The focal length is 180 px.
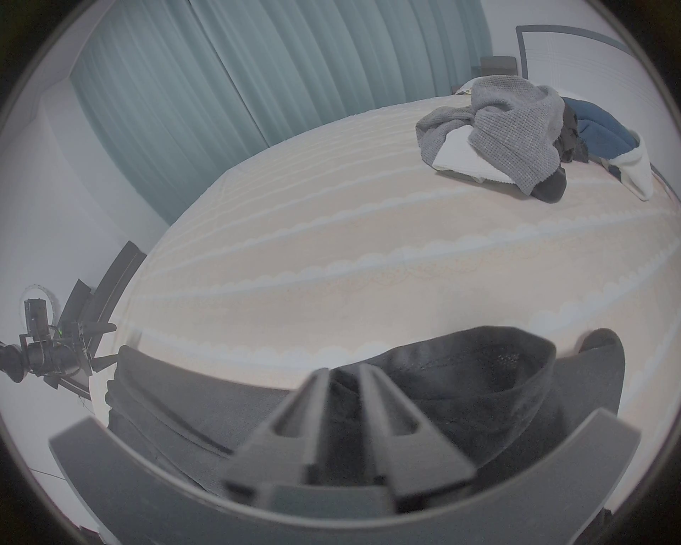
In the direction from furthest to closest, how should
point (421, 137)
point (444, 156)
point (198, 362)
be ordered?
point (421, 137), point (444, 156), point (198, 362)

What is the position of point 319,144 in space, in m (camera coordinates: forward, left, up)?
(0.491, 0.065, 0.391)

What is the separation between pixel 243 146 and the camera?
1.136m

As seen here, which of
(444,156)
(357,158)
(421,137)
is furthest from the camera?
(357,158)

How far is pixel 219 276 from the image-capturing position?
22.9cm

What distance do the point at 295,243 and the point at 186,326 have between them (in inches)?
7.19

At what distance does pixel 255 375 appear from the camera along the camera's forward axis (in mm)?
125

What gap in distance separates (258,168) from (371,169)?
539mm

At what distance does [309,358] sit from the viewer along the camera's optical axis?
0.121m

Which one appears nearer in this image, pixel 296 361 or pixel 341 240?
pixel 296 361

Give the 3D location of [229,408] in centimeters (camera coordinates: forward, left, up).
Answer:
(11.0, 8.6, -10.6)

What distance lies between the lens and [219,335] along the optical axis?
163 millimetres

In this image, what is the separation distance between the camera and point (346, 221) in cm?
20.0

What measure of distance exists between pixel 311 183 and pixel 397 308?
27.3 cm

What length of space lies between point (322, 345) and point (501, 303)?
12.6cm

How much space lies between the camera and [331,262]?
0.559ft

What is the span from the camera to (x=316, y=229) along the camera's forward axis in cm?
21.1

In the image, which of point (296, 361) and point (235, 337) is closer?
point (296, 361)

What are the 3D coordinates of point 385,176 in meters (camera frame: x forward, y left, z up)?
(0.235, -0.063, 0.135)

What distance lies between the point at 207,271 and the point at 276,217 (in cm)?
13.9

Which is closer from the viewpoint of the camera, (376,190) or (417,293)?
(417,293)

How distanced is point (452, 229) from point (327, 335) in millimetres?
138

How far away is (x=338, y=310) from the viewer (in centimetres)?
13.7
